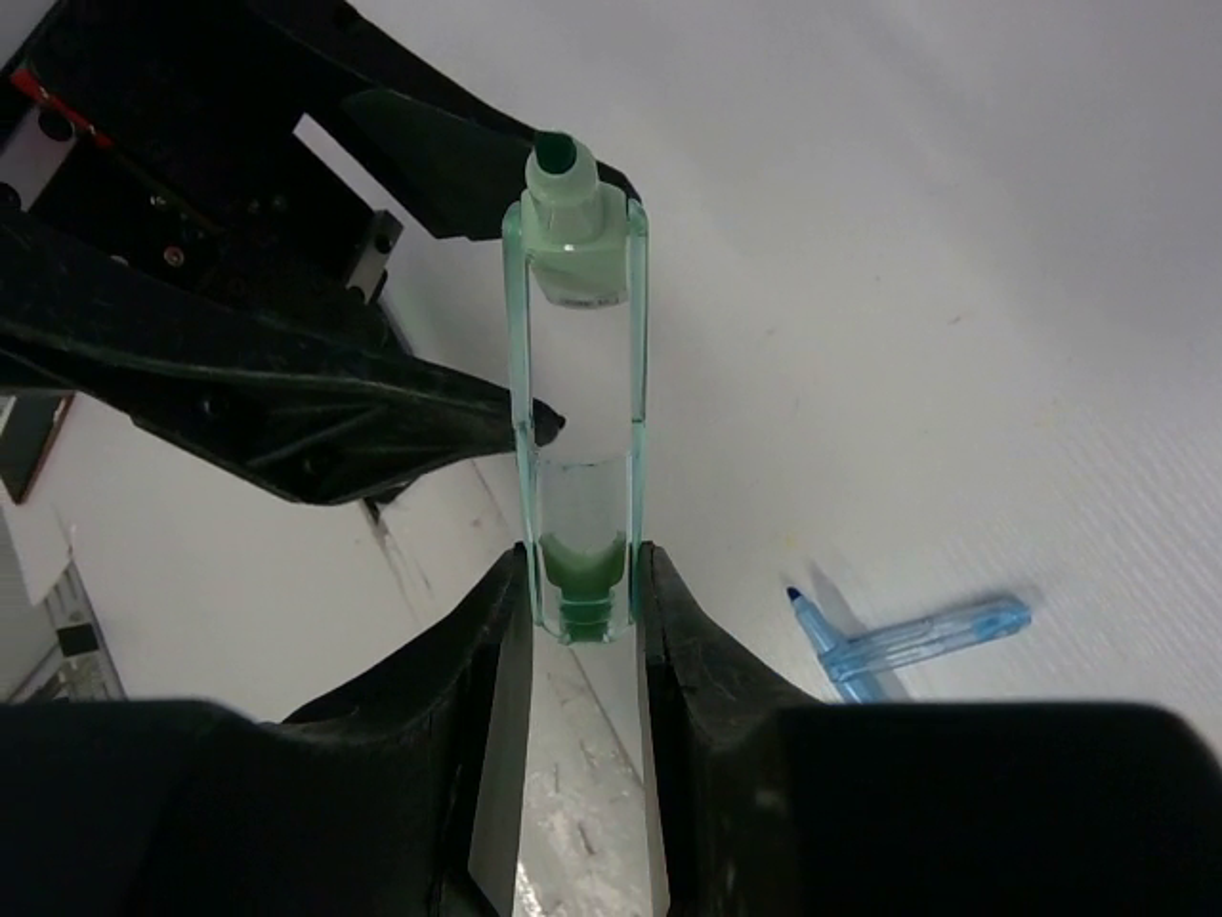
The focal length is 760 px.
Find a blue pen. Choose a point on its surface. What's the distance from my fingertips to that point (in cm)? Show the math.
Where the fingertips would meet: pixel (588, 561), depth ≈ 14.9 cm
Blue pen: pixel (902, 644), depth ≈ 32.4 cm
Ahead = object depth - fingertip depth = 32.4 - 14.9 = 17.5 cm
Right of the fingertips ≈ 12.9 cm
Down from the fingertips ≈ 5.9 cm
Straight-line distance = √(ahead² + right² + down²) = √(17.5² + 12.9² + 5.9²) = 22.5 cm
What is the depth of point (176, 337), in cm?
15.2
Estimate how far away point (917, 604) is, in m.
0.322
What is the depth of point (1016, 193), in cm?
29.6
